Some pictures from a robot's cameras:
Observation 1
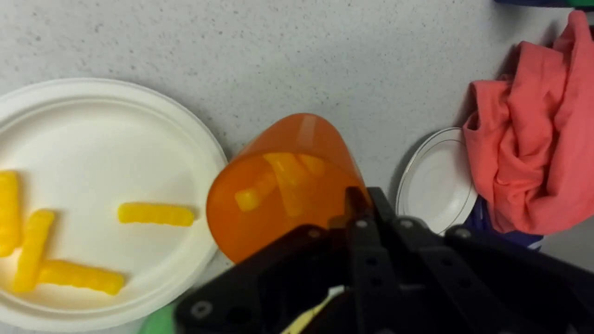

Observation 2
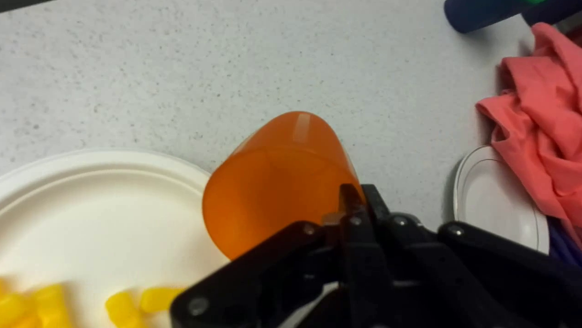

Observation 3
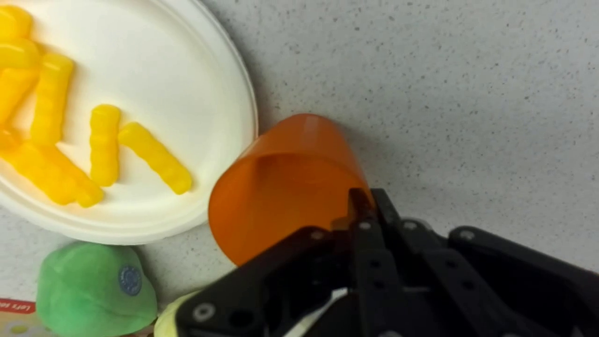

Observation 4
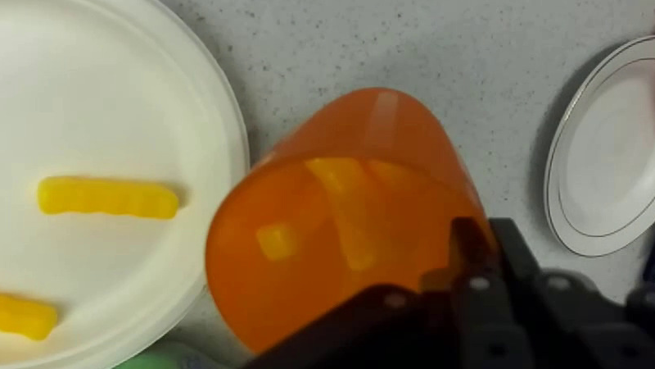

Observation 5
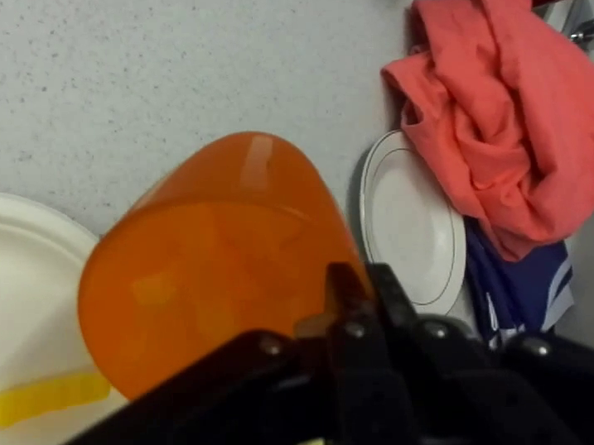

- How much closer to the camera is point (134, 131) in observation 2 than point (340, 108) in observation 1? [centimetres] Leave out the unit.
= 11
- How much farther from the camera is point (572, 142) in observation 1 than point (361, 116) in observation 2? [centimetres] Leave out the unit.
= 14
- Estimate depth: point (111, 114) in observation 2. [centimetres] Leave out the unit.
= 21
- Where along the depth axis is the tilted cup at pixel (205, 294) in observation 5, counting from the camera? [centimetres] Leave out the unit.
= 19
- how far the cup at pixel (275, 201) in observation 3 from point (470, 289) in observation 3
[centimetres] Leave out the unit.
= 13
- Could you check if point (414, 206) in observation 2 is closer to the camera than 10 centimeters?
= No.
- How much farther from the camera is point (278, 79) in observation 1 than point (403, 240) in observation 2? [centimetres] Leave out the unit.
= 17
